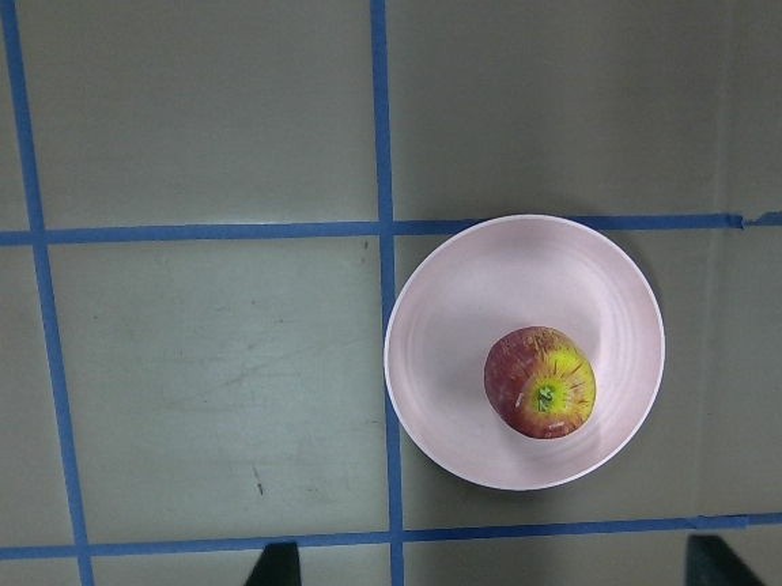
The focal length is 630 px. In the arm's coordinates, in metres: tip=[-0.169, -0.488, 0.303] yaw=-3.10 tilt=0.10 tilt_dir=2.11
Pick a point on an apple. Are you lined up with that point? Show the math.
Apple: at (539, 380)
Where the gripper would land: (436, 327)
Offset right in the picture ≈ 0.063 m
Offset up in the picture ≈ -0.023 m
Picture right, in the arm's axes = (cos(yaw), sin(yaw)) = (cos(-3.10), sin(-3.10)) = (-0.999, -0.042)
Picture up, in the arm's axes = (-sin(yaw), cos(yaw)) = (0.042, -0.999)
Move = offset right × picture right + offset up × picture up = 0.063 × (-0.999, -0.042) + (-0.023) × (0.042, -0.999) = (-0.064, 0.020) m
Target = tip + move = (-0.169, -0.488) + (-0.064, 0.020) = (-0.233, -0.468) m
Length of the move = √((-0.064)² + 0.020²) = 0.067 m
Lined up (within 0.02 m)? 0.067 ≥ 0.02, so no
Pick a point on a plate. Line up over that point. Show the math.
Plate: at (512, 272)
Where the gripper would land: (436, 327)
Offset right in the picture ≈ 0.056 m
Offset up in the picture ≈ 0.040 m
Picture right, in the arm's axes = (cos(yaw), sin(yaw)) = (cos(-3.10), sin(-3.10)) = (-0.999, -0.042)
Picture up, in the arm's axes = (-sin(yaw), cos(yaw)) = (0.042, -0.999)
Move = offset right × picture right + offset up × picture up = 0.056 × (-0.999, -0.042) + 0.040 × (0.042, -0.999) = (-0.054, -0.042) m
Target = tip + move = (-0.169, -0.488) + (-0.054, -0.042) = (-0.223, -0.530) m
Length of the move = √((-0.054)² + (-0.042)²) = 0.068 m
Already lined up (within 0.02 m)? 0.068 ≥ 0.02, so no
